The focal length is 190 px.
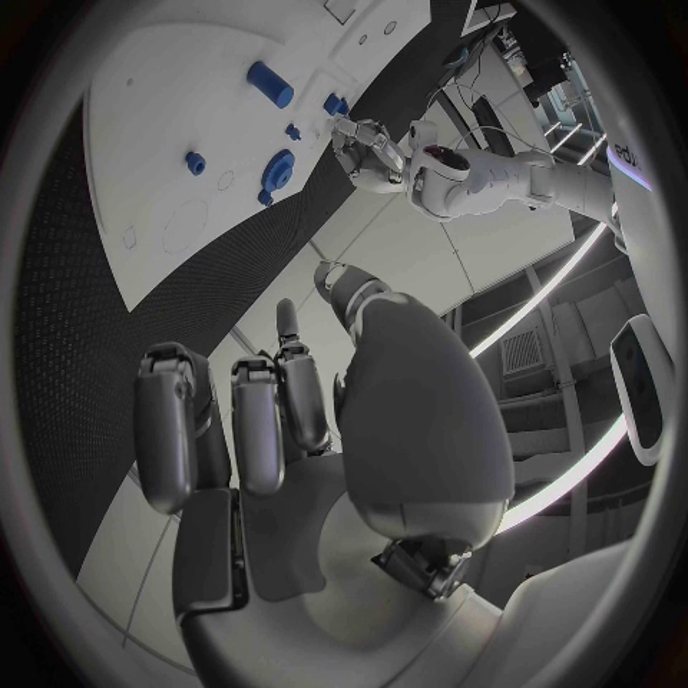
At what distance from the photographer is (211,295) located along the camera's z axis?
418 mm

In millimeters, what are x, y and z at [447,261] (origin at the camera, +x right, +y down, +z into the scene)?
(752, -456, 1179)

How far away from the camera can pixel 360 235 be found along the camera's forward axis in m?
1.177

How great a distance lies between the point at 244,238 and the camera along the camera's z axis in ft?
1.237

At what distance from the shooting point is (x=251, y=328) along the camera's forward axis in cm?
130.8

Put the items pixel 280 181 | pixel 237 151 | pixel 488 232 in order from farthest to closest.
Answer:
pixel 488 232
pixel 280 181
pixel 237 151

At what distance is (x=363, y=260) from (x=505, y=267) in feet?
3.611

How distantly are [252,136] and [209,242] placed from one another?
0.556 ft

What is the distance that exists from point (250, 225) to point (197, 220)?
193 millimetres

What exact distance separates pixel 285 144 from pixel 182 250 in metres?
0.186

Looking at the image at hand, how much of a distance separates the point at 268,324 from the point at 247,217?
1.039m

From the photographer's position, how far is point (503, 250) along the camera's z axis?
1.051 m

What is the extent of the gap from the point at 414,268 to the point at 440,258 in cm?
20.3

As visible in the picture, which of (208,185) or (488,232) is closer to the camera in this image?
(208,185)

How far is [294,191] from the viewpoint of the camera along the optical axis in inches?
15.13

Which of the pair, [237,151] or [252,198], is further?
[252,198]

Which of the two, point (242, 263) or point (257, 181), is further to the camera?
point (242, 263)

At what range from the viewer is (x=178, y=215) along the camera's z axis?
145 millimetres

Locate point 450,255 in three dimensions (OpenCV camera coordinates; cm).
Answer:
(77.2, -48.8, 116.5)

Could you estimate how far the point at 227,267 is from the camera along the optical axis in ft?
1.301

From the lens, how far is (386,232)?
1155 mm

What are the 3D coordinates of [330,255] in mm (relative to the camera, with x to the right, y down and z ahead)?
(-61, -452, 1197)

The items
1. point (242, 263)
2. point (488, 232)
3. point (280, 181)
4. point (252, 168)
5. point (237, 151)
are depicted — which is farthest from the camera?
point (488, 232)
